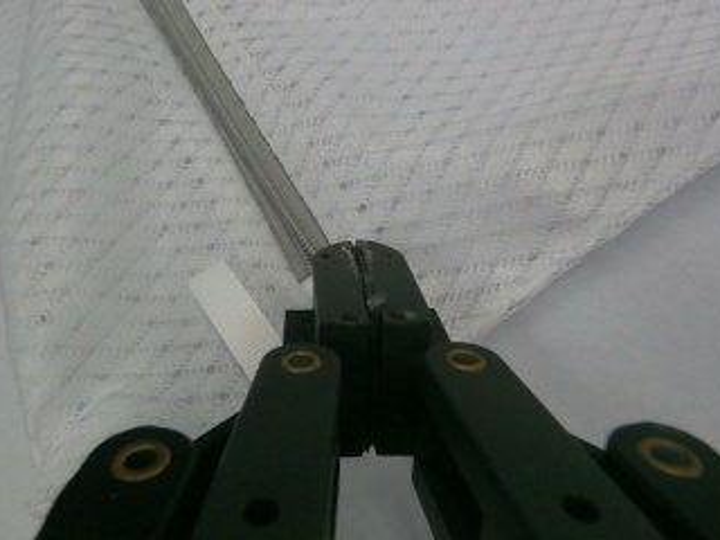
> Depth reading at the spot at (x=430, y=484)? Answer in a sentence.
From the viewpoint of this photo, the spot at (x=430, y=484) is 7.1 centimeters away.
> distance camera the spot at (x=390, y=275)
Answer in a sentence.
The spot at (x=390, y=275) is at a depth of 8.6 centimeters.
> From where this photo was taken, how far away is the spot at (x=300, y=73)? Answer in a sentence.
In camera coordinates, the spot at (x=300, y=73) has a depth of 13.6 centimeters.
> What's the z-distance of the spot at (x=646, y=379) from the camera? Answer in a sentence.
The distance from the camera to the spot at (x=646, y=379) comes out to 10.1 centimeters.
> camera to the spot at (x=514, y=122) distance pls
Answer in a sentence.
The z-distance from the camera to the spot at (x=514, y=122) is 12.6 centimeters.
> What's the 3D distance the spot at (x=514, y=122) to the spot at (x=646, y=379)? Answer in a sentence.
As the crow flies, the spot at (x=514, y=122) to the spot at (x=646, y=379) is 6.6 centimeters.
